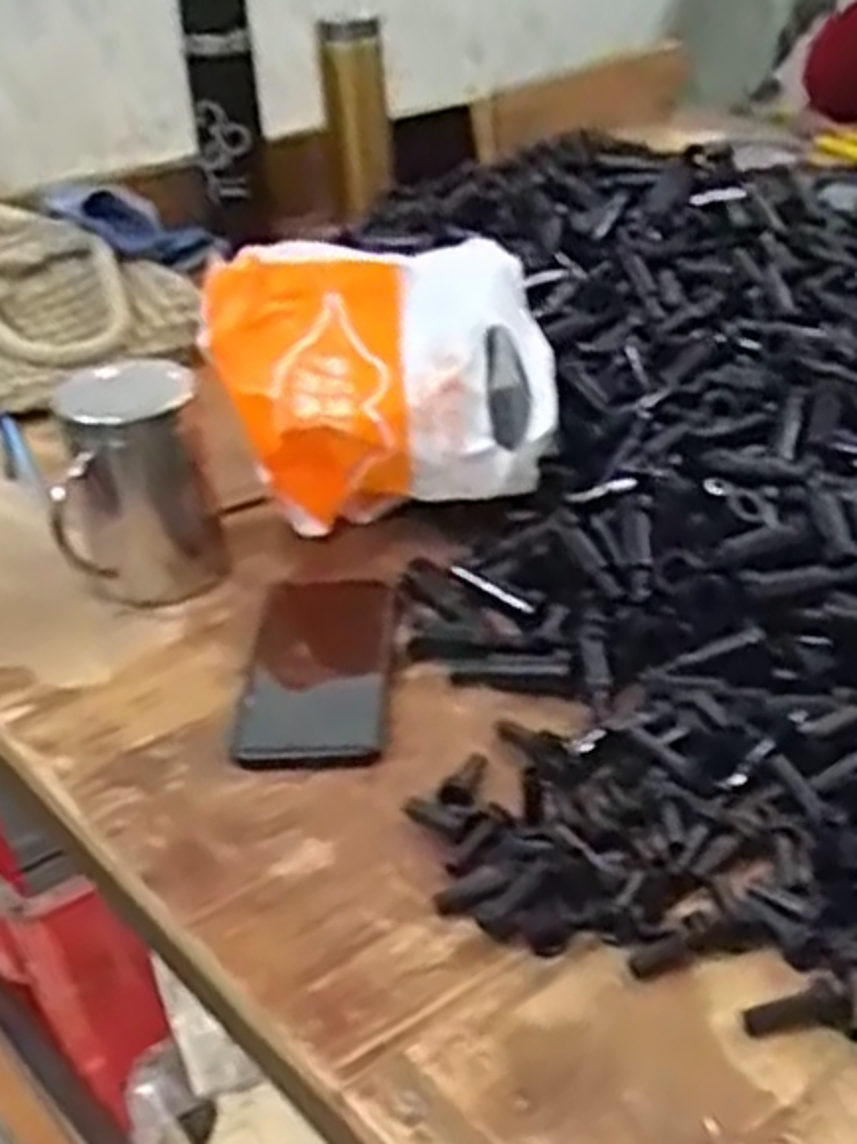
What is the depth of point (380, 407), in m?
0.736
